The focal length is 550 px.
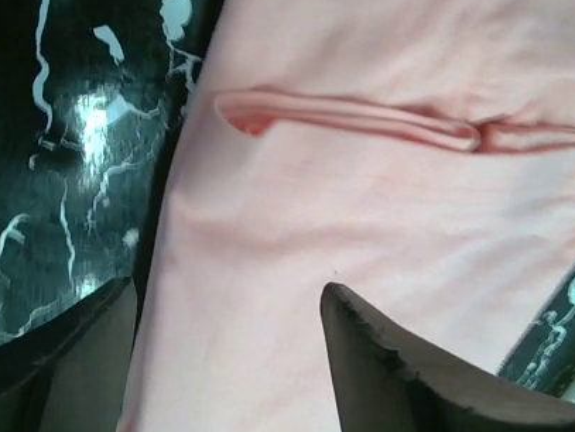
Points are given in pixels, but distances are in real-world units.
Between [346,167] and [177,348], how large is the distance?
0.092 m

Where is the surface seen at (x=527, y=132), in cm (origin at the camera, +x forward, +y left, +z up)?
(22.0, -9.1, 3.2)

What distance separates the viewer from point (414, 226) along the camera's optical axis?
8.86 inches

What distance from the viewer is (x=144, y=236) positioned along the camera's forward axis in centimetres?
18.8

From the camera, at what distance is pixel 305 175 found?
186mm

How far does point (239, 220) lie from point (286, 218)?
0.055 ft

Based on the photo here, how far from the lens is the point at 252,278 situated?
205 mm

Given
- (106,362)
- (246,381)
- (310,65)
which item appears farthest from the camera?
(246,381)

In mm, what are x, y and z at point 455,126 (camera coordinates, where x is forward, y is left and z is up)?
(200, -59, 32)

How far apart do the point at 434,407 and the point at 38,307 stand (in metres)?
0.155

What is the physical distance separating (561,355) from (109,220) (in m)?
0.378

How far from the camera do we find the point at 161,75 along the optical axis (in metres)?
0.157

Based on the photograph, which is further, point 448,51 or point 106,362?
point 448,51

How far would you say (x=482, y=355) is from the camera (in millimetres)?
324

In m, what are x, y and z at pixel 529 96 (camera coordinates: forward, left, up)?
(0.202, -0.084, 0.042)

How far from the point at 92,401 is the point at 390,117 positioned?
0.423 ft

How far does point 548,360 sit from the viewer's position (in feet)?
1.399

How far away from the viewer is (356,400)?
111 mm

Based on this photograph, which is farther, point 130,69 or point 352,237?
point 352,237

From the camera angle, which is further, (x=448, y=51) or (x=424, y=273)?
(x=424, y=273)

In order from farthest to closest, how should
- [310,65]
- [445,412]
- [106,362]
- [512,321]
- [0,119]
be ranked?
1. [512,321]
2. [310,65]
3. [0,119]
4. [106,362]
5. [445,412]

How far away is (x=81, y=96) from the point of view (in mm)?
150

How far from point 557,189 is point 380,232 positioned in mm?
95
